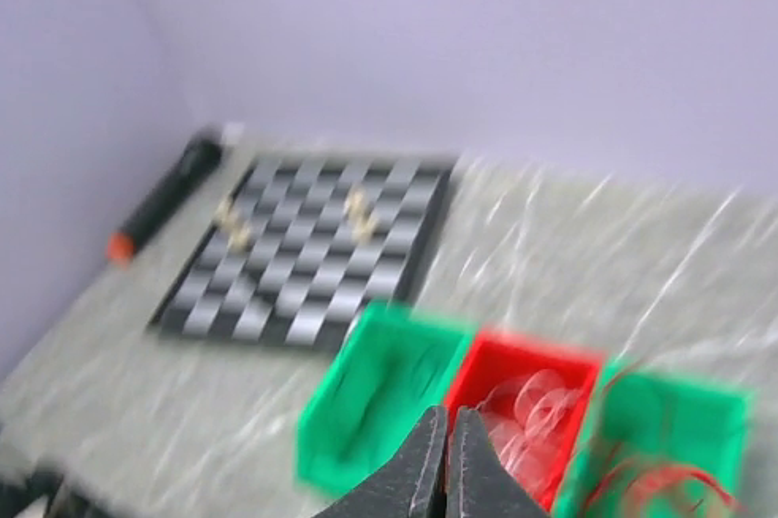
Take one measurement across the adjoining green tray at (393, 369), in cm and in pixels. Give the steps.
Real size: about 18.2 cm
Opposite edges: (322, 489), (424, 319)
Size in the image = sqrt((424 - 322)^2 + (489 - 319)^2) = 198 px
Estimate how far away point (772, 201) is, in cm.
70.8
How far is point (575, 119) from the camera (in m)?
0.74
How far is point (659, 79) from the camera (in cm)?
66.3
